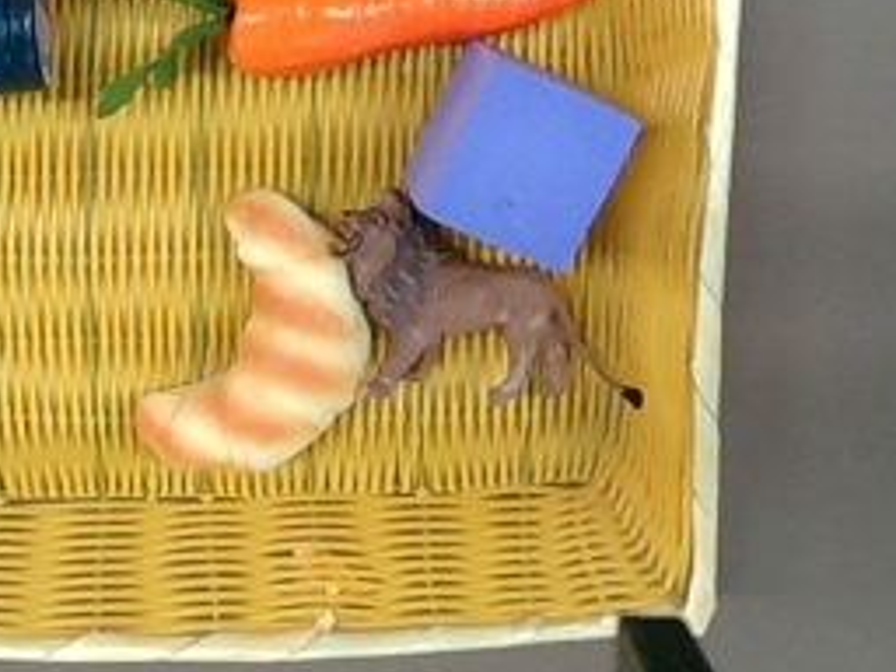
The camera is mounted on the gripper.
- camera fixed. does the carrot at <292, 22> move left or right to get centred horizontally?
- right
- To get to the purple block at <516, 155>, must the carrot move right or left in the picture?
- right
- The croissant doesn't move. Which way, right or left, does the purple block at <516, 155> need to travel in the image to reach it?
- left
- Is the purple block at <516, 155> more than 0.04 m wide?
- yes
